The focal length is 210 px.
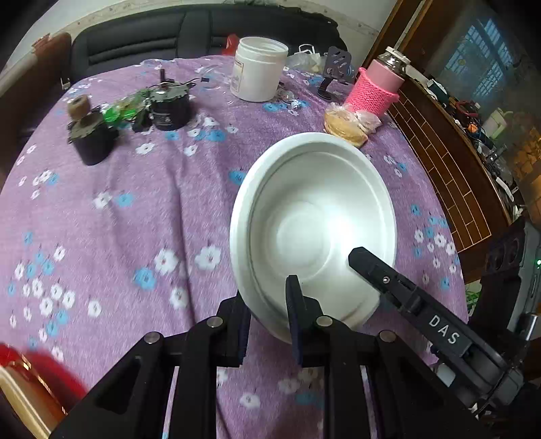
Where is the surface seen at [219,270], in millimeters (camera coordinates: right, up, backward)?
(-46, -41, -187)

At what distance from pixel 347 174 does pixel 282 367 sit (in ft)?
0.580

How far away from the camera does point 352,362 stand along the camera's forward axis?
53 mm

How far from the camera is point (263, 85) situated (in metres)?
0.284

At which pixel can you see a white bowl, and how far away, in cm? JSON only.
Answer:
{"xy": [313, 230], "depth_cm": 14.7}

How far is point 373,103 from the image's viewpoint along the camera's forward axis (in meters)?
0.284

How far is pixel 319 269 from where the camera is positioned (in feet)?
0.489

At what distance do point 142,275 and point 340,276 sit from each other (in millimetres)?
174

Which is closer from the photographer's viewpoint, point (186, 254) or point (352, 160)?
point (352, 160)

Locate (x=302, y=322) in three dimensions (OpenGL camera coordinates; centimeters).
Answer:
(1.3, -3.9, -7.7)

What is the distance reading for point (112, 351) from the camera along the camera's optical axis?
127 millimetres

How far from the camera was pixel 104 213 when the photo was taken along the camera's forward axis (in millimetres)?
178

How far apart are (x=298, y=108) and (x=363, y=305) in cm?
33.3

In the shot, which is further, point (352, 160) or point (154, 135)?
point (154, 135)

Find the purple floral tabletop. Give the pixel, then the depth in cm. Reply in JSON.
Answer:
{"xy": [135, 209], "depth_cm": 18.9}

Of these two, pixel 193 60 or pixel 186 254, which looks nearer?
pixel 186 254

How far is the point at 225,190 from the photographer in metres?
0.219

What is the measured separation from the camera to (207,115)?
0.857 ft

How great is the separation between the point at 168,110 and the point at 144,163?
0.269 ft
